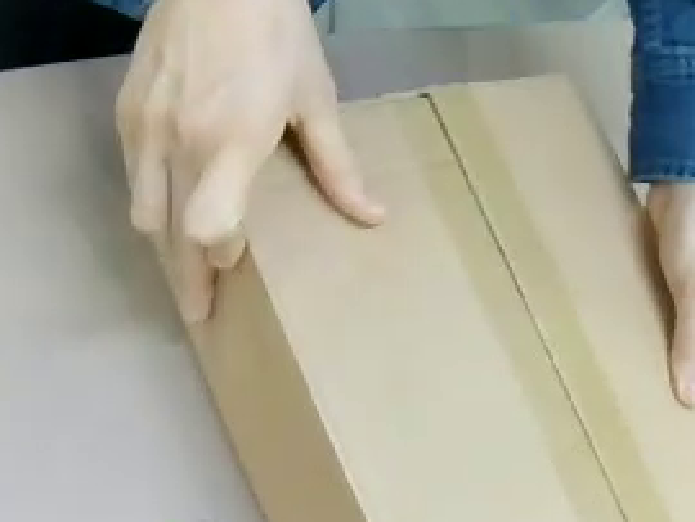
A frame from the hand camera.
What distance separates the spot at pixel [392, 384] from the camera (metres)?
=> Around 0.405 m.
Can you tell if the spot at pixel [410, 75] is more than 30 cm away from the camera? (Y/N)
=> Y
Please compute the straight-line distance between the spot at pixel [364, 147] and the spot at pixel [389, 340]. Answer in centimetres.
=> My estimate is 10.0 cm.
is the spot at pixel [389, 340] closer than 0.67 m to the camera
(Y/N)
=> Y
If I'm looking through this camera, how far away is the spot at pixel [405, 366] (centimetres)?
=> Around 41.1 cm.
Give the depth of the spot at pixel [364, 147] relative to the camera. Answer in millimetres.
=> It's about 454 mm away.
